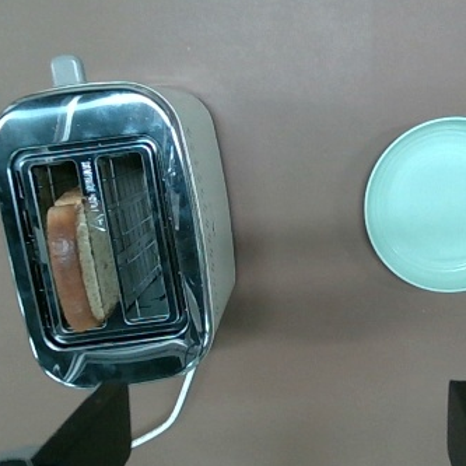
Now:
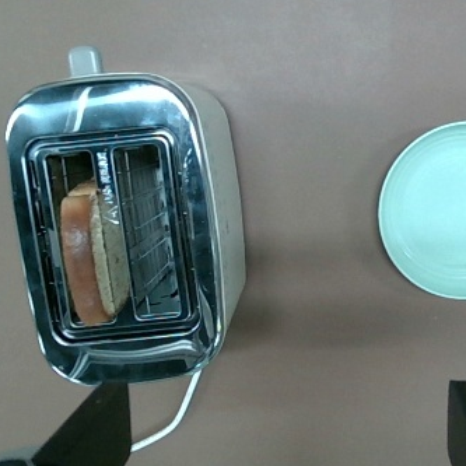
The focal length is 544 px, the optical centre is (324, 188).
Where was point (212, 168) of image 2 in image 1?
[195, 173]
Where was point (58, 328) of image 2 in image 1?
[49, 333]
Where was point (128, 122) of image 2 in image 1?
[110, 131]
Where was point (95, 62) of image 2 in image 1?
[78, 71]
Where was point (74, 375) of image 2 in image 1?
[68, 379]
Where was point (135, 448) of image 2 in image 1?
[134, 444]
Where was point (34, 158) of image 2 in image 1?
[19, 169]
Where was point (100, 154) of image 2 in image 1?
[84, 163]
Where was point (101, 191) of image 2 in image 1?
[87, 199]
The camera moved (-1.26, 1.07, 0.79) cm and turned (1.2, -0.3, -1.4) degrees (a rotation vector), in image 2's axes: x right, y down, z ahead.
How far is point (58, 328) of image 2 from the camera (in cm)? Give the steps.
Match in image 1: (49, 333)
Lens distortion: small
With the camera's turn undone = (49, 333) rotated by (-1.2, 0.3, 1.4) degrees = (47, 338)
Shift in x = 47 − 58 = -11 px
Pixels from centre = 47 − 324 = -277 px
Depth = (focal length × move right − pixels from centre × move ahead) ÷ shift = (544 × (-1.26) − (-277) × 0.79) ÷ (-11) = (-685.44 − (-218.83)) ÷ (-11) = -466.61 ÷ (-11) = 42.4 cm
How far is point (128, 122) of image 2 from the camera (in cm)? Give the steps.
Match in image 1: (110, 131)
Lens distortion: small
With the camera's turn undone = (110, 131) rotated by (-1.2, 0.3, 1.4) degrees = (115, 137)
Shift in y = 137 − 122 = 15 px
Pixels from centre = 137 − 188 = -51 px
Depth = (focal length × move down − pixels from centre × move ahead) ÷ shift = (544 × 1.07 − (-51) × 0.79) ÷ 15 = (582.08 − (-40.29)) ÷ 15 = 622.37 ÷ 15 = 41.5 cm
